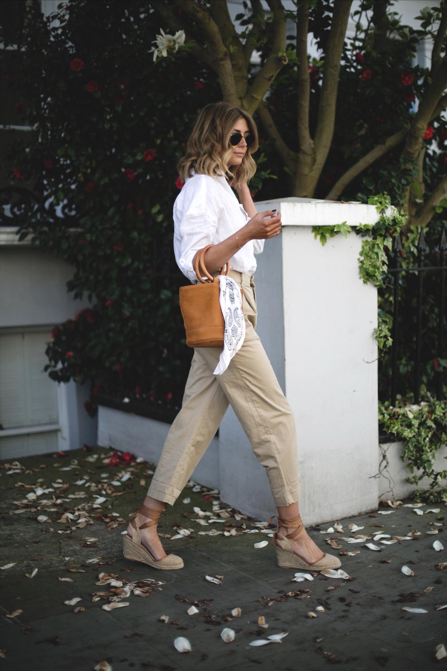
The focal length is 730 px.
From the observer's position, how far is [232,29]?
4.67m

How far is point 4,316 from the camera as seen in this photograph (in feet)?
19.1

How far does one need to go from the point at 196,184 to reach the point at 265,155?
217 centimetres

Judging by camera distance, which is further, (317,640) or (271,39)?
(271,39)

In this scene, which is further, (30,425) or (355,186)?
(30,425)

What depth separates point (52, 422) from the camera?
6371mm

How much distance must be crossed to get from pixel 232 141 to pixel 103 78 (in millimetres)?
2316

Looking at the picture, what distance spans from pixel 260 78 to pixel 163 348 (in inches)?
75.9

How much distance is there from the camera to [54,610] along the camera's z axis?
284 cm

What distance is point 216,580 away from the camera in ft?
10.3

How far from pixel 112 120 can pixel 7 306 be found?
177 centimetres

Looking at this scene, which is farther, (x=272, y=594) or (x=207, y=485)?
(x=207, y=485)

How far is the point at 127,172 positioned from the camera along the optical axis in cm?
504

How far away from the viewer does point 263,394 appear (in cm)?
313

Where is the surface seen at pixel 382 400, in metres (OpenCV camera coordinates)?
(1.03, 0.42, 4.71)

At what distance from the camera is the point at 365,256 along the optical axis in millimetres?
3865

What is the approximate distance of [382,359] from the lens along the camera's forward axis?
4.73 m

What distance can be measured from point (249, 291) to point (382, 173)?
1893mm

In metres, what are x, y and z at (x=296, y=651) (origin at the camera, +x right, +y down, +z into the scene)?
(0.25, 1.09, 2.52)

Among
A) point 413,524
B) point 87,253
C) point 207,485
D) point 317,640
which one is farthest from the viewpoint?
point 87,253

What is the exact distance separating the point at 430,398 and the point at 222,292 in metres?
2.14

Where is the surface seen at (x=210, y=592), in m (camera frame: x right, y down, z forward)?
(-0.05, 1.06, 3.02)

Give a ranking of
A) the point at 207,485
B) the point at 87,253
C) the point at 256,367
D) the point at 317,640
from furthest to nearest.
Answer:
the point at 87,253
the point at 207,485
the point at 256,367
the point at 317,640
